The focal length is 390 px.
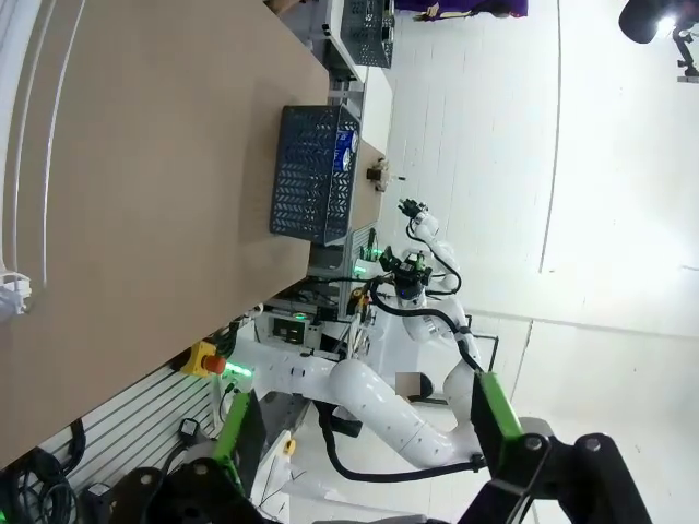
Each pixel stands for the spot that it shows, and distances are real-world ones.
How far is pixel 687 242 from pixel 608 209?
1216 mm

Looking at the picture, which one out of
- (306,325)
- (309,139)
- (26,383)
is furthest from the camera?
(306,325)

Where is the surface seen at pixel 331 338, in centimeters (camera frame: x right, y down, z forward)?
(-20.3, 43.9, 304.2)

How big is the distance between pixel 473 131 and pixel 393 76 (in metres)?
1.162

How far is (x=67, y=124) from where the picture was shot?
28.0 centimetres

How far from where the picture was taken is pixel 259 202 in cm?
75.9

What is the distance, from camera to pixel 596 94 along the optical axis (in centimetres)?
372.7

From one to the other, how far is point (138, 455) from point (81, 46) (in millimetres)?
711

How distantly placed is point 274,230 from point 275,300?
2.201 metres

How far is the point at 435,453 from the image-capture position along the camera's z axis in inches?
33.50

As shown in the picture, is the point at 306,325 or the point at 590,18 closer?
the point at 306,325

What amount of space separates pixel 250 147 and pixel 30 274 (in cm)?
48.2

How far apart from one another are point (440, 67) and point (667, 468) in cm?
549.1

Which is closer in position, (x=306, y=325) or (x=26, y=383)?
(x=26, y=383)

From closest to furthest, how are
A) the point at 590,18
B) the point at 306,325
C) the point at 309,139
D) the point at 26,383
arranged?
the point at 26,383 < the point at 309,139 < the point at 306,325 < the point at 590,18

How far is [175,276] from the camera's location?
1.714 ft

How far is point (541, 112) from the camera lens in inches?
155.77

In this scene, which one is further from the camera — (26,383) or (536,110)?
(536,110)

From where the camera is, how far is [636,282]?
391.4 centimetres

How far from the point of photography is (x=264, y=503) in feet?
3.444

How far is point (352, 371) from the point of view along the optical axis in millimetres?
904

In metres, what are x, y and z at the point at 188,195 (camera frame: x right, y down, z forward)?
(-0.240, -0.123, 0.517)

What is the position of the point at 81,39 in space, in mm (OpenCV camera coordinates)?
(-264, -233, 258)
